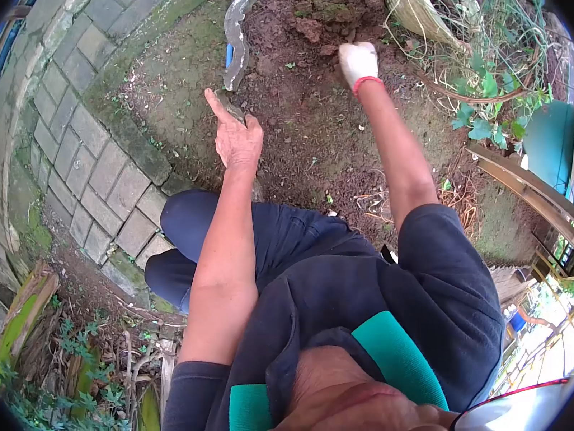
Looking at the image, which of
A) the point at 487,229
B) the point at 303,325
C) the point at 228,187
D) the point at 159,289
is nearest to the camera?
the point at 303,325

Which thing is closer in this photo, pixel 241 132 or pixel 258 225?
pixel 241 132

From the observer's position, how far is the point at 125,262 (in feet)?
2.281

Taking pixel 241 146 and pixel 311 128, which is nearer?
pixel 241 146

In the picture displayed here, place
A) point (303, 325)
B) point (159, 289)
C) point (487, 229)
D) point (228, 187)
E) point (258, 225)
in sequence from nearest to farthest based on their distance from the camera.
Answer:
point (303, 325) → point (228, 187) → point (258, 225) → point (159, 289) → point (487, 229)

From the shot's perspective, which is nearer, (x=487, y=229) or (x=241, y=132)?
(x=241, y=132)

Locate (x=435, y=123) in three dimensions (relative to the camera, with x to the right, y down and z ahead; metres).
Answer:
(0.427, -0.260, 0.485)

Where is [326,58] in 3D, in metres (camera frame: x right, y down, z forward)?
(0.090, -0.344, 0.388)

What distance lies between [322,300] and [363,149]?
42.5cm

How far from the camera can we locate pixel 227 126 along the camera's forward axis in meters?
0.347

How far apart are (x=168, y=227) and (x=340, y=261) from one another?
33.5cm

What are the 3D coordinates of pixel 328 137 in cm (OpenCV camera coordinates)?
(9.8, -18.3, 49.3)

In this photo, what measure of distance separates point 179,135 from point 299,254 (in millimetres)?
532

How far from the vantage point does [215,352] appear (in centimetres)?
17.8

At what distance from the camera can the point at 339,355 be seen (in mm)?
172

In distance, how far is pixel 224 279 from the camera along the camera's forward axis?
24.4cm

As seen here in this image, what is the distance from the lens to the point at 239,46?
0.292 metres

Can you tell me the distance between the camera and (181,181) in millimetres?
623

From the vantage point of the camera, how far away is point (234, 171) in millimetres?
353

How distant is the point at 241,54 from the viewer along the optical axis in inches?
11.77

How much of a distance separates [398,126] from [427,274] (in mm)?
221

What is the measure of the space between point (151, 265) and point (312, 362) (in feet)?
1.538

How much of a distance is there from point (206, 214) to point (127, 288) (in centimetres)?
76.0
